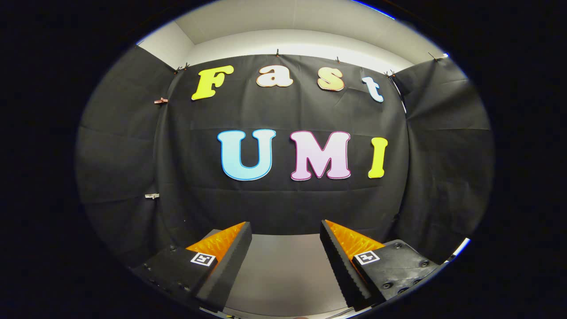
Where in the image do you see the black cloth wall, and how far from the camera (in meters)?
(283, 200), 0.785 meters

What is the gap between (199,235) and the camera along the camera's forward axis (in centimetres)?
70.3

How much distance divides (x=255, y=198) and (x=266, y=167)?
0.668ft

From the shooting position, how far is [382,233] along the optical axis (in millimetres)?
865

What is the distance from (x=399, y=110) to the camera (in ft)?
2.851

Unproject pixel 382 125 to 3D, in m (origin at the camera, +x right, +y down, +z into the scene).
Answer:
(0.692, -0.336, 0.851)

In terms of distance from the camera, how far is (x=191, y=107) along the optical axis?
684 mm

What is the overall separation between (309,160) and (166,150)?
85.3cm

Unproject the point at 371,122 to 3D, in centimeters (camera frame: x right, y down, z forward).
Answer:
(58.7, -34.5, 84.0)

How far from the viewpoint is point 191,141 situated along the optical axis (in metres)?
0.694

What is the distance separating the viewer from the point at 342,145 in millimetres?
814

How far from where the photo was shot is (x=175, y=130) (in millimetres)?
670

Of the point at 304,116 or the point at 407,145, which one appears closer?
the point at 304,116

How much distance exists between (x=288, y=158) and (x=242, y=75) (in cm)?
68.6

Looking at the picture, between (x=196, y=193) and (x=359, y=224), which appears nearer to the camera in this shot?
(x=196, y=193)

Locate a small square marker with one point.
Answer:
(203,258)

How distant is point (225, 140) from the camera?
72.0cm

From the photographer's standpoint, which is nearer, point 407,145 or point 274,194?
point 274,194

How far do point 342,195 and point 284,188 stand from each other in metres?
0.363
